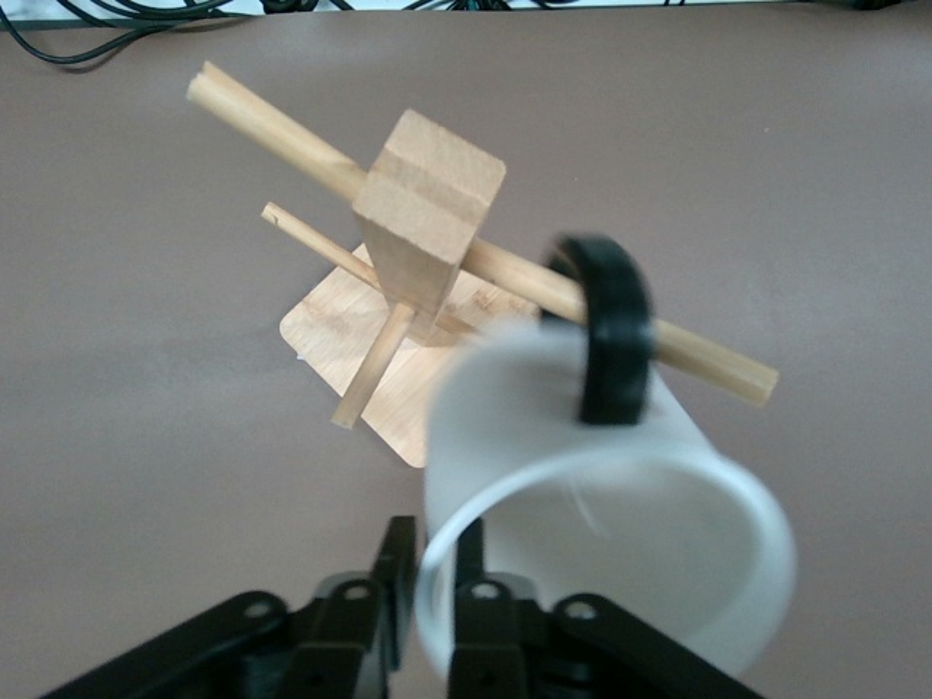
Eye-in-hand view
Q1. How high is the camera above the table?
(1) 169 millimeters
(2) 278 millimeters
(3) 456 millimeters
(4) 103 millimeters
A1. 3

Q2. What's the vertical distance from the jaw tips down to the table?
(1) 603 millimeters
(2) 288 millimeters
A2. 2

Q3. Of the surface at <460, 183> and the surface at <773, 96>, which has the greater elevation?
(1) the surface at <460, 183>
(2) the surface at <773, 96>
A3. 1

